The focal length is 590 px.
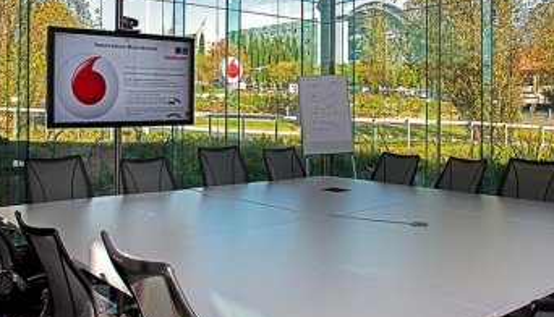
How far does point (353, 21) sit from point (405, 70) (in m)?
1.19

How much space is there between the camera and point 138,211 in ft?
13.8

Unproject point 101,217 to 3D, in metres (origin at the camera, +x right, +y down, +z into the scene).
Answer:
(-1.15, 0.38, 3.95)

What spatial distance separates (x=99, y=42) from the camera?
5726 mm

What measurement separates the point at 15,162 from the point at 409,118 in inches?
194

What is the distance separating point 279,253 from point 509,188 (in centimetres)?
288

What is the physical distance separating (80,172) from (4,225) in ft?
3.79

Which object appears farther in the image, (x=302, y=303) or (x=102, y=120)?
(x=102, y=120)

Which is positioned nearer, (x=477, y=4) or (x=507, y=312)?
(x=507, y=312)

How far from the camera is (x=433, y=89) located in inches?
302

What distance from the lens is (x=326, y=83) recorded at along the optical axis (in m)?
7.51

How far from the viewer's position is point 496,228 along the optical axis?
12.0 ft

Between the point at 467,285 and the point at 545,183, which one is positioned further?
the point at 545,183

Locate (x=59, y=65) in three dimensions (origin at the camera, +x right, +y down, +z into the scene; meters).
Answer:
(-2.04, -0.88, 5.48)

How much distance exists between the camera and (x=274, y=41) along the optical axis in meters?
8.50

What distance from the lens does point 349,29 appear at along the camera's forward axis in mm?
8743

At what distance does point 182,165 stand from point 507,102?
4.07 meters

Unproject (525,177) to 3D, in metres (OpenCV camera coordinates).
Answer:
(2.09, 0.15, 5.07)

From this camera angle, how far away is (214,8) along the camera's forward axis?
7.69 m

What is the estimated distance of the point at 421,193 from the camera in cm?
512

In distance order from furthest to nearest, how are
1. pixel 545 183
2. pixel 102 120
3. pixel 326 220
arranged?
pixel 102 120 → pixel 545 183 → pixel 326 220

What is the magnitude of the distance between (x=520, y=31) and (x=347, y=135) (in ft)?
7.90

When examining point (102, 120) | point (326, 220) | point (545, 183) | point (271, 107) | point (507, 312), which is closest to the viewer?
point (507, 312)
